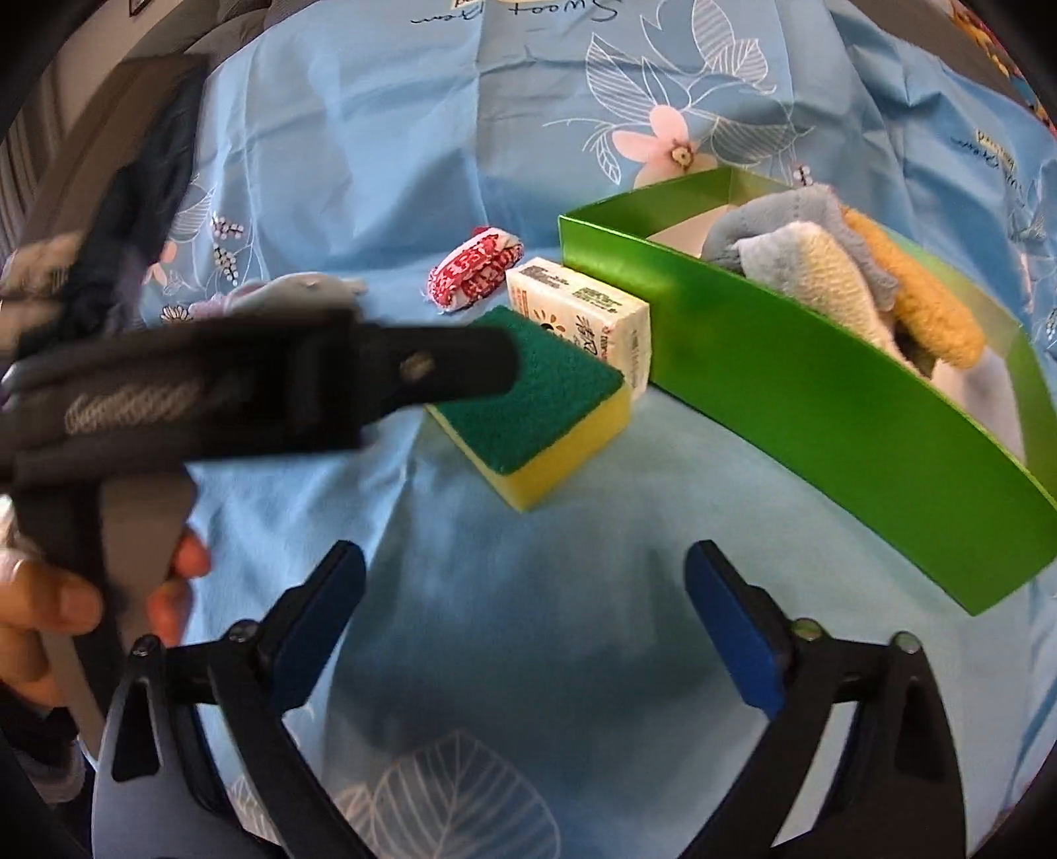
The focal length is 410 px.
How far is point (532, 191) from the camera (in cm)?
26.8
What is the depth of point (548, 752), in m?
0.094
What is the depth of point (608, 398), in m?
0.151
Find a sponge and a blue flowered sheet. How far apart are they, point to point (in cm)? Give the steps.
Sponge: at (549, 410), depth ≈ 14.9 cm
Blue flowered sheet: at (529, 661), depth ≈ 11.6 cm
Offset across the image ≈ 8.2 cm
Depth offset = 14.9 - 11.6 = 3.3 cm
Distance = sqrt(offset across the image^2 + depth offset^2) = sqrt(8.2^2 + 3.3^2) = 8.8 cm
